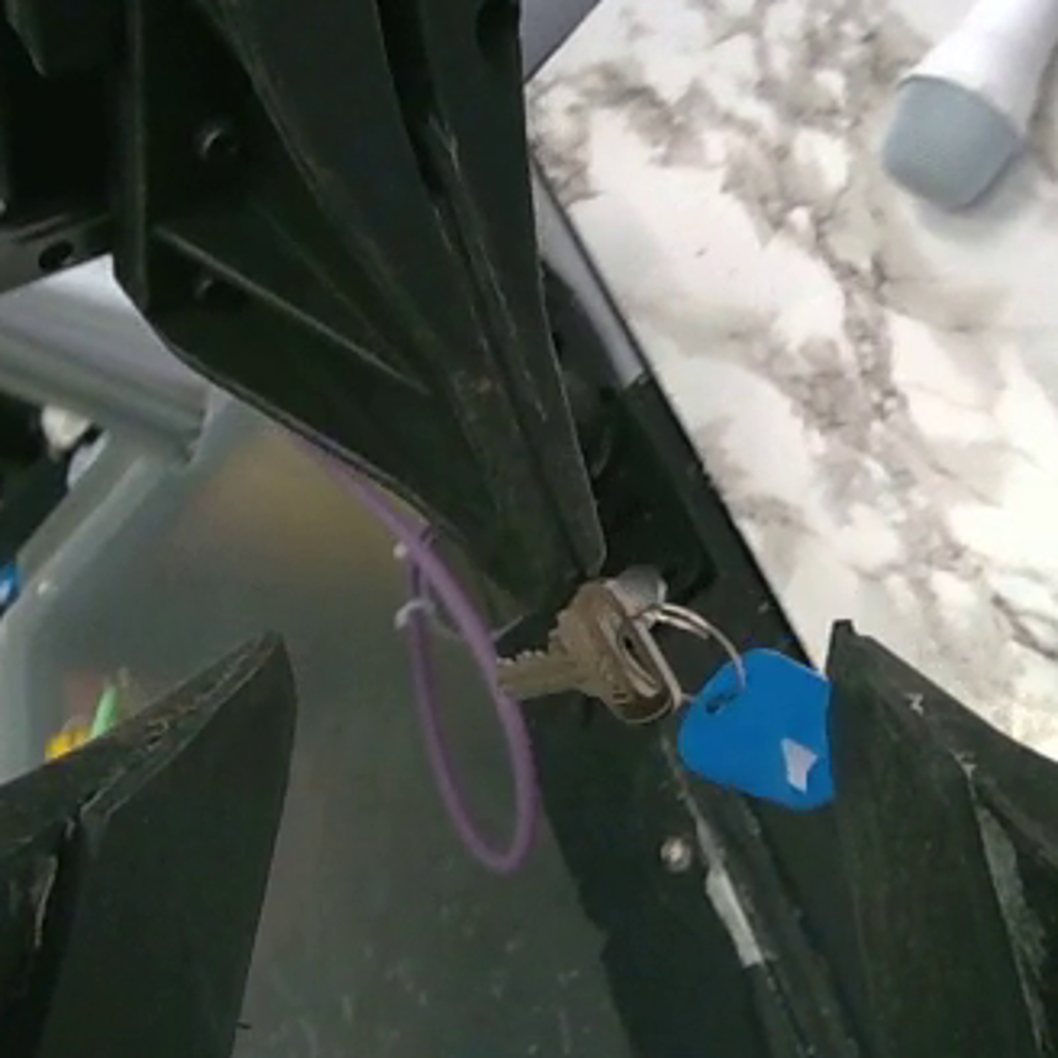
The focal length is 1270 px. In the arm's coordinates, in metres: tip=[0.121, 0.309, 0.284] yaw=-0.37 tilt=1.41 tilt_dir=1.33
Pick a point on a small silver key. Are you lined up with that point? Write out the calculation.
Small silver key: at (575, 649)
Spot straight below the gripper: (753, 740)
Error right in the image ~ -0.024 m
Error up in the image ~ 0.017 m
Image right, in the arm's axes = (cos(yaw), sin(yaw)) = (cos(-0.37), sin(-0.37)) = (0.932, -0.362)
Image up, in the arm's axes = (-sin(yaw), cos(yaw)) = (0.362, 0.932)
Move = error right * image right + error up * image up = -0.024 * (0.932, -0.362) + 0.017 * (0.362, 0.932) = (-0.016, 0.025) m
New position = tip + move = (0.121, 0.309) + (-0.016, 0.025) = (0.105, 0.334) m
Length of the move = sqrt((-0.016)**2 + 0.025**2) = 0.030 m
Lined up (within 0.02 m)? 0.030 >= 0.02, so no
